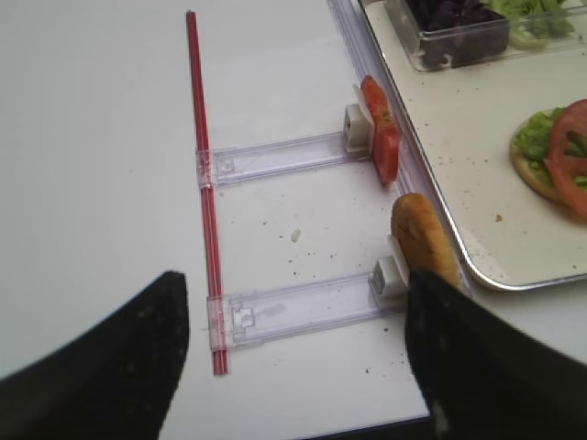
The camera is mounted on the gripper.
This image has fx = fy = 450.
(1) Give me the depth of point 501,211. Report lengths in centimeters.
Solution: 36.1
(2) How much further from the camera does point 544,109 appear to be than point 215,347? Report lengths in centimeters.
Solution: 9.4
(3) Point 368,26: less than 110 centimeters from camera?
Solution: yes
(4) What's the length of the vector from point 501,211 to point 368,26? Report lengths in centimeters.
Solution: 23.4
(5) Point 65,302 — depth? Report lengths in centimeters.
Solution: 34.3
